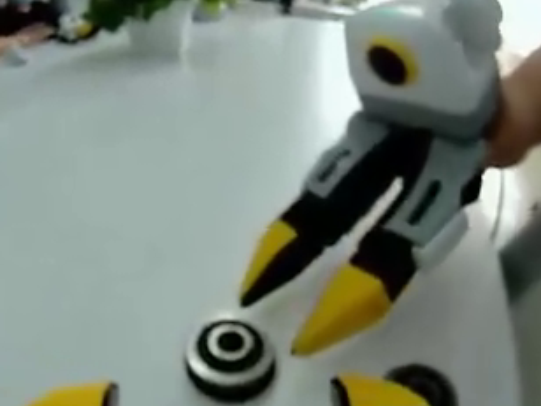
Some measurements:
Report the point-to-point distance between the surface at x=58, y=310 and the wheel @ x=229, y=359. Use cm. 10.8
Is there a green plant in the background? Yes, there is a green plant at the top of the view.
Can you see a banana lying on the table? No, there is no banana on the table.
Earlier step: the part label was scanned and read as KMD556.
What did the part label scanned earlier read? It read KMD556.
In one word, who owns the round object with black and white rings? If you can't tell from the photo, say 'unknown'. Unknown
